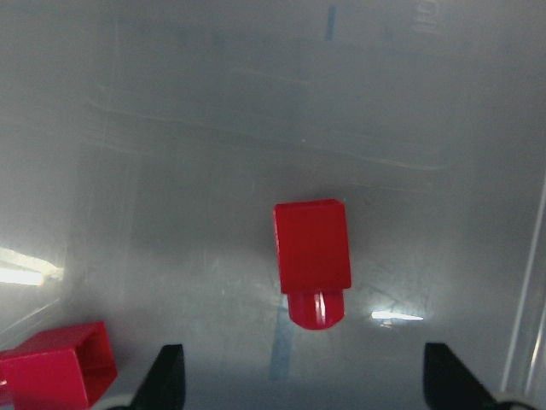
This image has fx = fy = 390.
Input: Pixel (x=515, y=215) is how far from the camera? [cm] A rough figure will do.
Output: Pixel (x=515, y=215) sits about 20 centimeters away.
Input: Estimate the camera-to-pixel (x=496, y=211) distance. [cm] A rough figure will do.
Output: That's 20 centimeters.
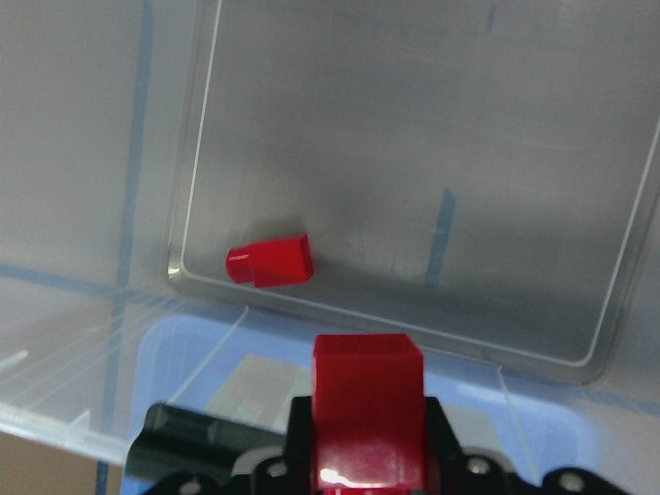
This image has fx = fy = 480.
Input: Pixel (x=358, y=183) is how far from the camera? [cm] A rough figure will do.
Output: Pixel (x=358, y=183) sits about 34 centimeters away.
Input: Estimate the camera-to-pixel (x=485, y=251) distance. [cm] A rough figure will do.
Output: That's 33 centimeters.
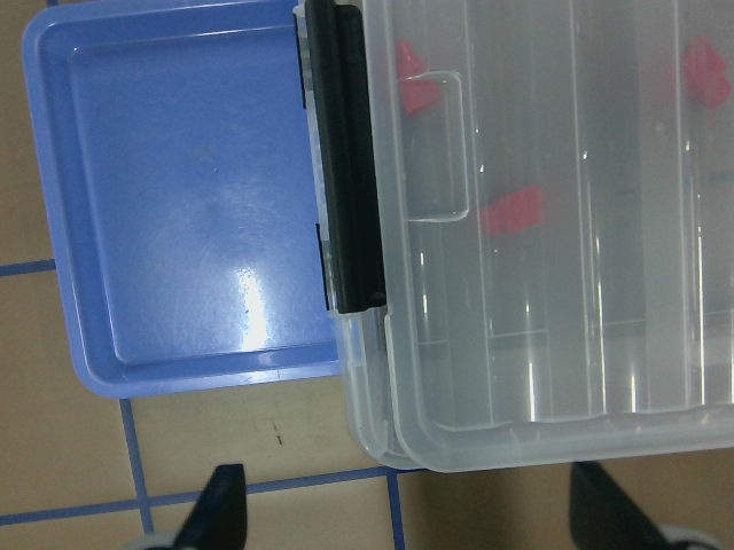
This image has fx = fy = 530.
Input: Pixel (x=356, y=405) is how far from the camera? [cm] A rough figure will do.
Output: Pixel (x=356, y=405) sits about 32 centimeters away.
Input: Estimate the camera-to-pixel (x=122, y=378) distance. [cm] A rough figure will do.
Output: That's 47 centimeters.
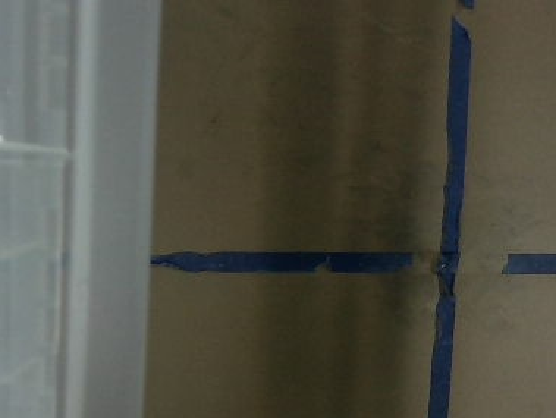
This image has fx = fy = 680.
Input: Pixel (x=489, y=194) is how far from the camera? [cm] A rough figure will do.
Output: Pixel (x=489, y=194) sits about 34 centimeters away.
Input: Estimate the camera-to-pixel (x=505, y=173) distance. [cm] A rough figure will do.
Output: That's 33 centimeters.
